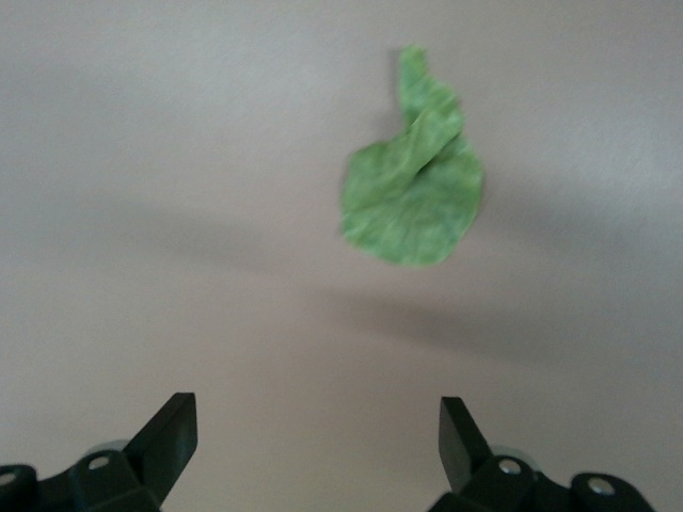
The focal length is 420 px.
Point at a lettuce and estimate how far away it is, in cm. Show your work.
Position in the image: (414, 192)
Edge pixels: (379, 257), (456, 95)
Apparent size = √((456 − 379)² + (257 − 95)²) = 179 px
Real size ≈ 12.5 cm
Depth = focal length × real size / apparent size = 420 × 12.5 / 179 = 29.3 cm
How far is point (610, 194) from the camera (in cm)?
28.8
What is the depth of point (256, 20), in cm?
27.7
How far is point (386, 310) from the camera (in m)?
0.33
